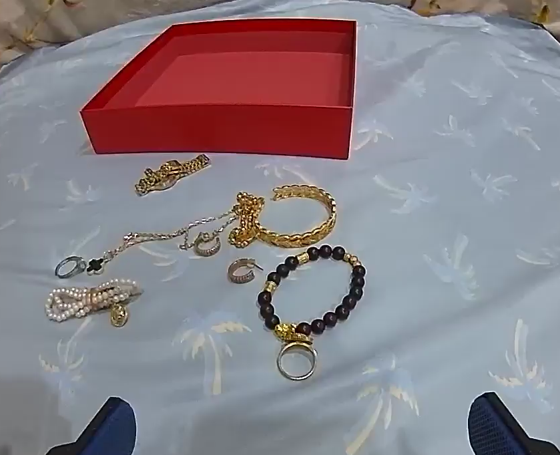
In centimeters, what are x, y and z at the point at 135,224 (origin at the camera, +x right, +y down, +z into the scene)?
(-10.7, -0.4, 29.6)

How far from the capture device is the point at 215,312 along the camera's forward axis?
0.771 feet

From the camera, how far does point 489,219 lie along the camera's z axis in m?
0.287

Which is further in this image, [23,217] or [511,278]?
[23,217]

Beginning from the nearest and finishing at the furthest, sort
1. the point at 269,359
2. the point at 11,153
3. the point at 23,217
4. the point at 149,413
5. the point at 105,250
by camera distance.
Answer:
the point at 149,413 → the point at 269,359 → the point at 105,250 → the point at 23,217 → the point at 11,153

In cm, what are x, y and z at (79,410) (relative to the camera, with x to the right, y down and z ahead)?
(-11.2, 9.5, 19.1)

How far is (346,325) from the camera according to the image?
0.224 metres

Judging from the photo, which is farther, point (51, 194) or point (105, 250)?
point (51, 194)

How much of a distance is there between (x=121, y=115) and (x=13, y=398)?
0.245 m

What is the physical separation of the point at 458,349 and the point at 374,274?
70 mm

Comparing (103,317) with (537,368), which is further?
(103,317)

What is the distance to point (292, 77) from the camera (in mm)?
458

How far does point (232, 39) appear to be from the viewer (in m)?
0.512

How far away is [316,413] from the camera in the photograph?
18.7 cm

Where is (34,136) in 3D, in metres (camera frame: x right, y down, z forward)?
(-0.291, -0.117, 0.423)

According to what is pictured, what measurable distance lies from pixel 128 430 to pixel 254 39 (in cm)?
51.0

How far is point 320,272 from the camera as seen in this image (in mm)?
254

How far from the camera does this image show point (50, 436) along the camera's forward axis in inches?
7.02

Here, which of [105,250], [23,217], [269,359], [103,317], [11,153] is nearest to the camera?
[269,359]

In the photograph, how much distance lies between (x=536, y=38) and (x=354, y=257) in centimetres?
57.0

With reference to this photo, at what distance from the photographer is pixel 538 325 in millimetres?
214

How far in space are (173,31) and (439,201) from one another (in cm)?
41.9

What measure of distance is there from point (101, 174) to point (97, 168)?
1.3cm
